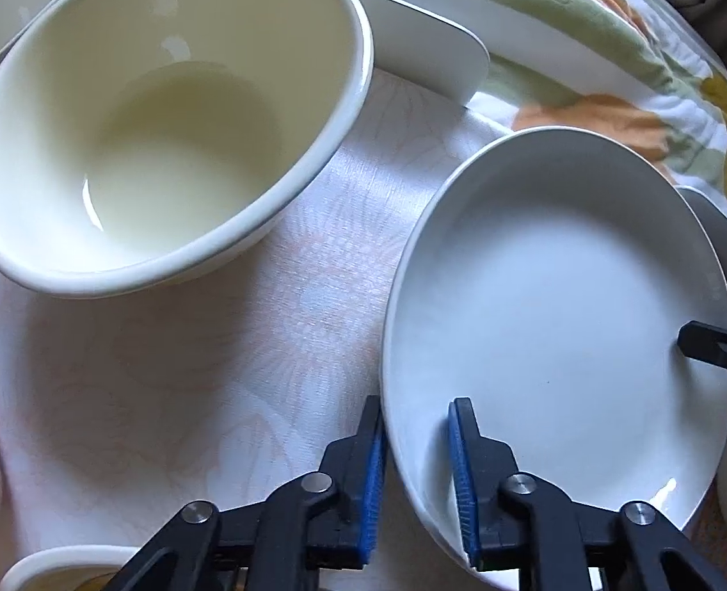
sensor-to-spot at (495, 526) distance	6.5 centimetres.
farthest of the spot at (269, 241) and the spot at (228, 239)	The spot at (269, 241).
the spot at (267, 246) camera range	12.6 centimetres.
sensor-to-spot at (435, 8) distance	34.7 centimetres.
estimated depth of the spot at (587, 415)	13.3 centimetres.
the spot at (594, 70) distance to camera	38.3 centimetres.
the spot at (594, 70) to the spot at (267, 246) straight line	49.3 centimetres.
